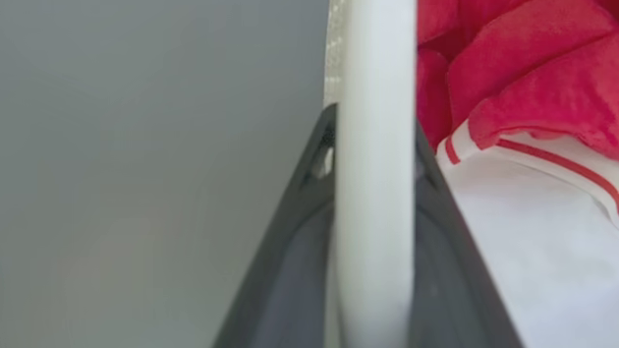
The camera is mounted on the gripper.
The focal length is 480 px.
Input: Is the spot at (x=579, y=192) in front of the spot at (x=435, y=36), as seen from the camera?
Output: yes
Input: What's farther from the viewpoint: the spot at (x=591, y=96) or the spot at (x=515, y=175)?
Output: the spot at (x=515, y=175)
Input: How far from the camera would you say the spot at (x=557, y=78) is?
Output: 14.3 centimeters
